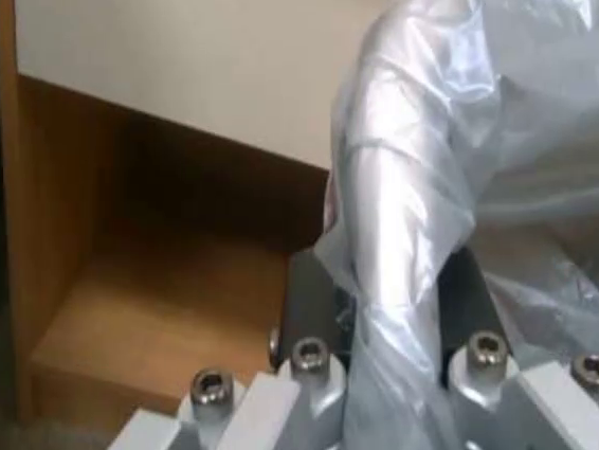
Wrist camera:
the surface at (180, 101) depth estimate: 0.365 meters
the surface at (260, 178) depth estimate: 0.719 meters
the surface at (460, 50) depth estimate: 0.126 meters
